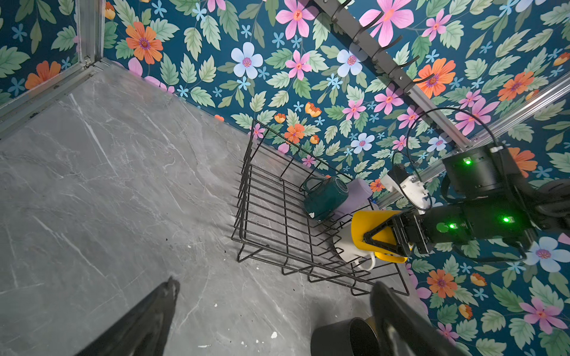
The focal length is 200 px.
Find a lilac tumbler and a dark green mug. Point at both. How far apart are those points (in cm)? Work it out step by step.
Lilac tumbler: at (359, 189), depth ~ 57.3 cm
Dark green mug: at (325, 197), depth ~ 53.0 cm
Offset in the image plane ~ 11.1 cm
Depth offset = 57.3 - 53.0 = 4.3 cm
Straight-line distance = sqrt(offset in the image plane**2 + depth offset**2) = sqrt(11.1**2 + 4.3**2) = 11.9 cm
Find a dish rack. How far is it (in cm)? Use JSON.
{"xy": [280, 236], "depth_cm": 49.7}
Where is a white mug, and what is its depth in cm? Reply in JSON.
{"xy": [345, 244], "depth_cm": 52.3}
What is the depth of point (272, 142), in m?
0.746
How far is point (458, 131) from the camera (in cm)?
71.8
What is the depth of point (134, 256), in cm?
30.8
